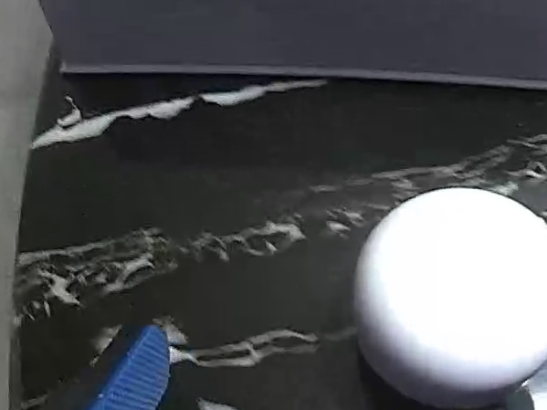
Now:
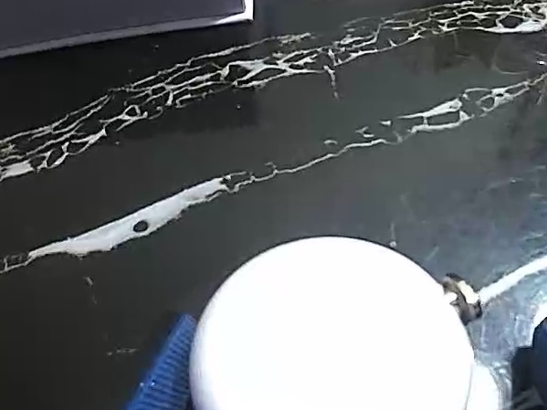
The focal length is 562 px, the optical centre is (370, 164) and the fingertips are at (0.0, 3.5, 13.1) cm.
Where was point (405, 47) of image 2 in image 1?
out of view
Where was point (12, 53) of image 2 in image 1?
[365, 75]
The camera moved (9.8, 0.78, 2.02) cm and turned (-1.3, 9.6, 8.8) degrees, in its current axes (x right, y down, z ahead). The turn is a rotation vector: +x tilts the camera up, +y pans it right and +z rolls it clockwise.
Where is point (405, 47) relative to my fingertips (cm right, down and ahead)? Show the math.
Match in image 1: out of view, so can't triangulate
Depth by eye ≈ 18.5 cm
Right of the camera = (x − centre x) × depth / focal length = (405 − 370) × 18.5 / 562 = 1.2 cm
Down from the camera = (y − centre y) × depth / focal length = (47 − 164) × 18.5 / 562 = -3.9 cm
From the fingertips = (right, down, depth) − fingertips = (1.2, -3.9, 18.5) − (0.0, 3.5, 13.1) = (1.2, -7.4, 5.4) cm
Between the fingers? no
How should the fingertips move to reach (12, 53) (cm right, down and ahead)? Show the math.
Match in image 1: (365, 75)
Lens distortion: too large to triangulate
Depth by eye ≈ 17.9 cm
Right of the camera ≈ -13.6 cm
Down from the camera ≈ -4.2 cm
From the fingertips = (right, down, depth) − fingertips = (-13.6, -4.2, 17.9) − (0.0, 3.5, 13.1) = (-13.6, -7.7, 4.8) cm
Between the fingers? no
